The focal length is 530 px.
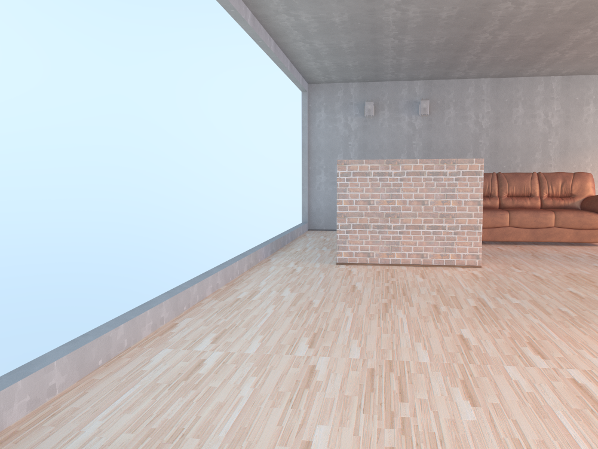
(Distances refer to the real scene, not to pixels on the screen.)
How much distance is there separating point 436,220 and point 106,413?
391 cm

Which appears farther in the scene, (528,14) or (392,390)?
(528,14)

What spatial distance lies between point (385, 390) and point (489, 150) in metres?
7.18

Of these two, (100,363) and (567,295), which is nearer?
(100,363)

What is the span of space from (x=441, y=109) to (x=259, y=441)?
7.72 m

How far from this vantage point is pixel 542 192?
746 centimetres

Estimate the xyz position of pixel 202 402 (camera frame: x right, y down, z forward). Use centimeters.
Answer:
(-37, 69, 204)

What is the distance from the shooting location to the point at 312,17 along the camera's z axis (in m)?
5.26

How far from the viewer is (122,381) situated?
226 cm

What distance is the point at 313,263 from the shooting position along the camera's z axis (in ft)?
17.8

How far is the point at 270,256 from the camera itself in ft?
19.7

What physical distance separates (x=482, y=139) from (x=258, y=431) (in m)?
7.69

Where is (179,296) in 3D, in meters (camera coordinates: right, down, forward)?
(-0.76, 0.46, 3.38)

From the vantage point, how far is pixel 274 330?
9.88 ft

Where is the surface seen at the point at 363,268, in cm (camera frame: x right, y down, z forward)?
(63, 43, 516)

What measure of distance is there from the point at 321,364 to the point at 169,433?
2.81 ft

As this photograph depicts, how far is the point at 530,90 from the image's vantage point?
27.4 ft

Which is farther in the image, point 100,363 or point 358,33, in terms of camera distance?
point 358,33

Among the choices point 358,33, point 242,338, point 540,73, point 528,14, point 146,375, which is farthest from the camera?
point 540,73

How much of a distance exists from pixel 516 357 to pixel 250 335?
4.50 feet

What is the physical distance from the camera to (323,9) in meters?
5.04

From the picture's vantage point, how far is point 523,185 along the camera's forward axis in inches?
295

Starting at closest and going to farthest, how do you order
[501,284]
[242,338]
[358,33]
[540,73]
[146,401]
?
1. [146,401]
2. [242,338]
3. [501,284]
4. [358,33]
5. [540,73]
